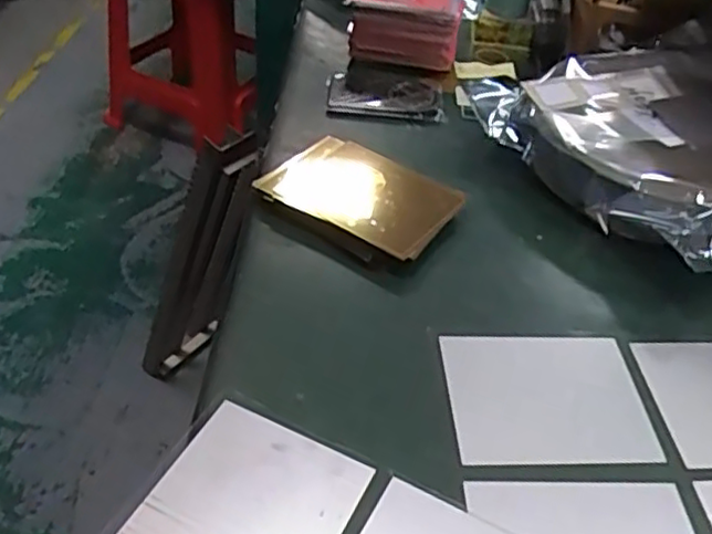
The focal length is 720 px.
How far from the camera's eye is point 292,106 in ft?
1.82

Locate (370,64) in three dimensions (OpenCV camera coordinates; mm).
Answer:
(13, -170, 606)

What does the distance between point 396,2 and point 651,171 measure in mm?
270

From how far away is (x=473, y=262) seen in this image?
442mm

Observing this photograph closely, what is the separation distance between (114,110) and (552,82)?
1.57 metres

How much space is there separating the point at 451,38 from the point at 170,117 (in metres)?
1.32

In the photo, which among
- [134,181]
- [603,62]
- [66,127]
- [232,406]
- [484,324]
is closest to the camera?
[232,406]

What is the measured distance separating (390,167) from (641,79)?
0.20 m

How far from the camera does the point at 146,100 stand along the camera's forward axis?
1.82 meters

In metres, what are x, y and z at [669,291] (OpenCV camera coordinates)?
(0.188, 0.015, 0.428)

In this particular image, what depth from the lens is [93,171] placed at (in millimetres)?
1714

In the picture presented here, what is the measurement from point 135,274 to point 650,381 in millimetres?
1253

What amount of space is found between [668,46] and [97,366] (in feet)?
3.54

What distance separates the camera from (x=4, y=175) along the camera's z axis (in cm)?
166.4

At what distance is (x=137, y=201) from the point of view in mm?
1632

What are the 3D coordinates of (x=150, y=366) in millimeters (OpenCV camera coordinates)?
(-359, 174, 1281)

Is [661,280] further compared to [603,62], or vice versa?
[603,62]

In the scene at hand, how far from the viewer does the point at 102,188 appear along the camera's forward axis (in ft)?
5.40

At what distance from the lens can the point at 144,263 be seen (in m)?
1.49

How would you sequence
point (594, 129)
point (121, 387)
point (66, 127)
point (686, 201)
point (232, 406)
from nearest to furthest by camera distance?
point (232, 406), point (686, 201), point (594, 129), point (121, 387), point (66, 127)

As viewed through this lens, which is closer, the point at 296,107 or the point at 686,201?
the point at 686,201

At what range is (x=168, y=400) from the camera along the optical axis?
1259 millimetres
